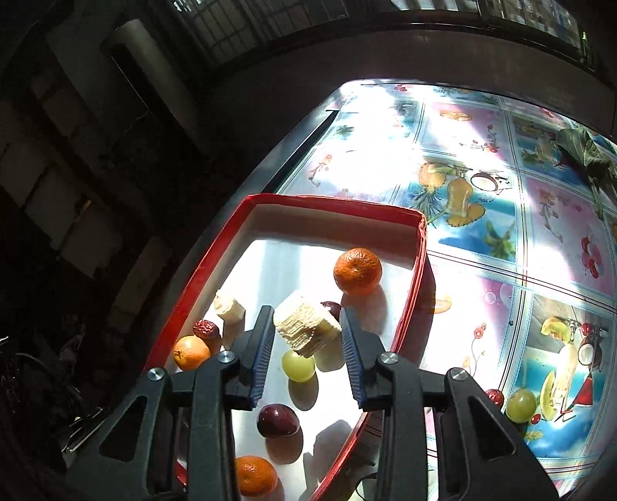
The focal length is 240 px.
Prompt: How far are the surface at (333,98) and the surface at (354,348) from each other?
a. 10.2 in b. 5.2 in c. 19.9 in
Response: c. 19.9 in

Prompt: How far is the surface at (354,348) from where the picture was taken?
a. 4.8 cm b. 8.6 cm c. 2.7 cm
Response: b. 8.6 cm

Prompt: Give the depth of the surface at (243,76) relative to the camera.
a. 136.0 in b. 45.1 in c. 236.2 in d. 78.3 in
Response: b. 45.1 in

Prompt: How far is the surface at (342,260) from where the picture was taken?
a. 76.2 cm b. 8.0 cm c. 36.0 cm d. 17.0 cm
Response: d. 17.0 cm

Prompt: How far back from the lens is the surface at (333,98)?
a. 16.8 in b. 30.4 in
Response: a. 16.8 in

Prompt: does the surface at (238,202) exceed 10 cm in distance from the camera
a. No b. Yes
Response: b. Yes

